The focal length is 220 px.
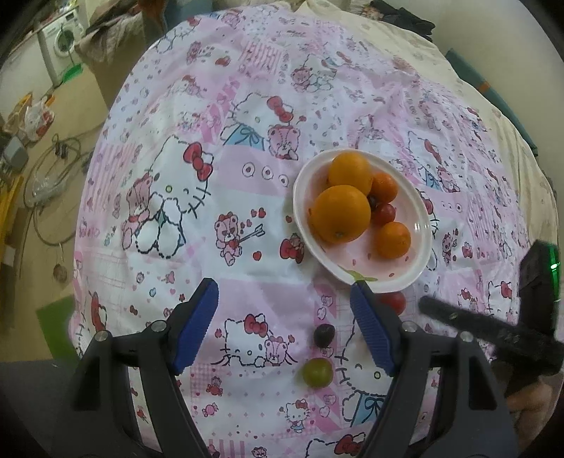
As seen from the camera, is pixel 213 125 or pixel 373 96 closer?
pixel 213 125

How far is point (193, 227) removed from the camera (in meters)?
0.20

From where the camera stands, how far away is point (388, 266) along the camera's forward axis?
0.790 feet

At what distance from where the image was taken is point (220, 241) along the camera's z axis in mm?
210

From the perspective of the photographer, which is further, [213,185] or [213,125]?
[213,125]

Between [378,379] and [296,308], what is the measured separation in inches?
5.13

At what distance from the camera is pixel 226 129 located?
253 millimetres

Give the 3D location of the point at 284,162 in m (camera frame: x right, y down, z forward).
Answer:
(0.002, -0.078, 0.261)

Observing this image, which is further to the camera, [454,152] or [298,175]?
[454,152]

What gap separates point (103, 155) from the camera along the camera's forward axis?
0.706 ft

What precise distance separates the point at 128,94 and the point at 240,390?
1.351ft

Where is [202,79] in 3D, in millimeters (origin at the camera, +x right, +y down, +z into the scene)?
(-130, -236, 274)

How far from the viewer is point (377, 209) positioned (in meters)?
0.26

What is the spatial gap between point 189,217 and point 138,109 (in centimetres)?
21.9

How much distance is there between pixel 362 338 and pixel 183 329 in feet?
0.66

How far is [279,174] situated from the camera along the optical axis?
251 mm

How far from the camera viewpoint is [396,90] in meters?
0.41

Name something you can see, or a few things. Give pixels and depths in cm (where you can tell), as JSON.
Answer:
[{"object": "washing machine", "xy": [65, 39]}, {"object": "dark grape", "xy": [323, 334], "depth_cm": 19.0}, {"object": "white plate", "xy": [387, 273], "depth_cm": 23.3}, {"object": "green grape", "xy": [318, 372], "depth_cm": 16.6}, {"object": "cherry tomato", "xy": [384, 214], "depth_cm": 25.2}, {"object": "pink printed cloth", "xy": [247, 105], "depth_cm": 28.3}]
